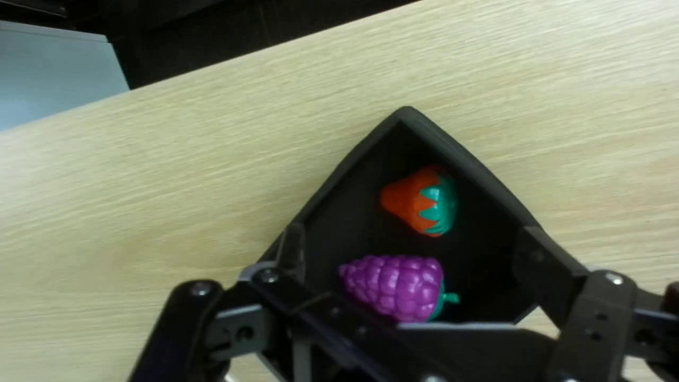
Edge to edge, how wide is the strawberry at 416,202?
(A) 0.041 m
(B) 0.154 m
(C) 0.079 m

A

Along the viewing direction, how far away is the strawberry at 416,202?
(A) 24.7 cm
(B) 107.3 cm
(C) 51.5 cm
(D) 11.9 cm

A

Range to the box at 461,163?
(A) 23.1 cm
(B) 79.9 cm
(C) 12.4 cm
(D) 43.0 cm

A

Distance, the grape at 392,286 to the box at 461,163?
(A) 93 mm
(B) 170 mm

A

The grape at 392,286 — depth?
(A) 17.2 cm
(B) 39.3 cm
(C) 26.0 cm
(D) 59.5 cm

C

